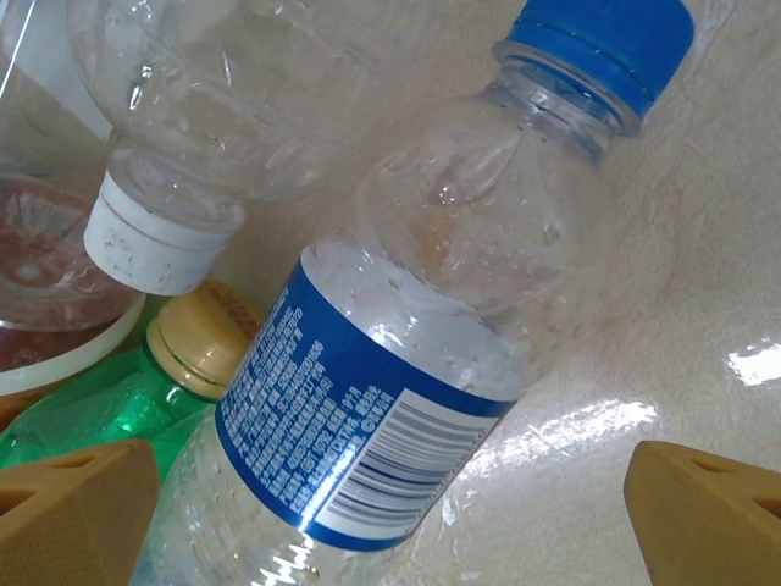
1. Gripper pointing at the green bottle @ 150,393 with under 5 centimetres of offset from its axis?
No.
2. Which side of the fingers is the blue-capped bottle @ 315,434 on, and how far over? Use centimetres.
Left by 1.4 centimetres.
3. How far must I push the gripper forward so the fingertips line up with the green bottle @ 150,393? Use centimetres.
2.8 centimetres.
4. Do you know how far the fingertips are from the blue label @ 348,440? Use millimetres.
14 millimetres.
